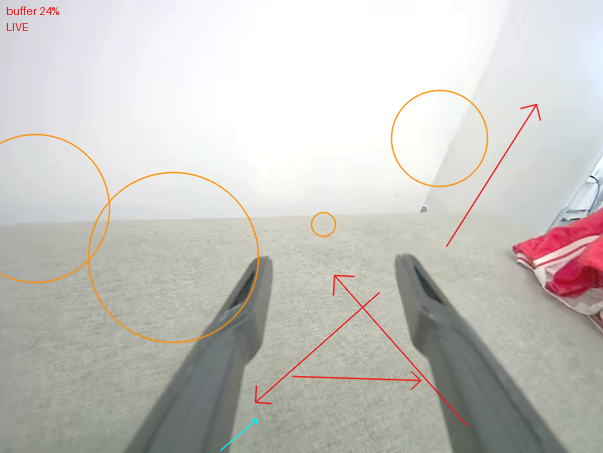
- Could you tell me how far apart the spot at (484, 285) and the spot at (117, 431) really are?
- Approximately 346 mm.
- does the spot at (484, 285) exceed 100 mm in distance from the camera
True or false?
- True.
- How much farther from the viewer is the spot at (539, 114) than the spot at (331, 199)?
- Approximately 288 mm.
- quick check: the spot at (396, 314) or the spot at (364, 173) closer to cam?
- The spot at (396, 314).
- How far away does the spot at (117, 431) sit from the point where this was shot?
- Approximately 153 mm.
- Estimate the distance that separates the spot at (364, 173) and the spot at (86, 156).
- Approximately 461 mm.
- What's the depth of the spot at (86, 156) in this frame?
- Approximately 427 mm.
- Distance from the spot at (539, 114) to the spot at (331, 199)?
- Approximately 832 mm.
